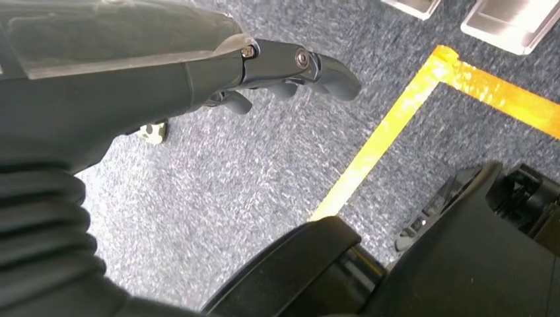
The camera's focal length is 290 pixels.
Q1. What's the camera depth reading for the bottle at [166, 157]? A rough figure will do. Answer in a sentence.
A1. I don't see the bottle anywhere in the frame.

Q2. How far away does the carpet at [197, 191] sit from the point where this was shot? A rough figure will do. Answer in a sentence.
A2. The carpet at [197, 191] lies at roughly 33 inches from the camera.

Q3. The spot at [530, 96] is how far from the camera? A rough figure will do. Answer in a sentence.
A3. From the look of it, the spot at [530, 96] is 17 inches from the camera.

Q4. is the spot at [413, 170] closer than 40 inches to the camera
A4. Yes

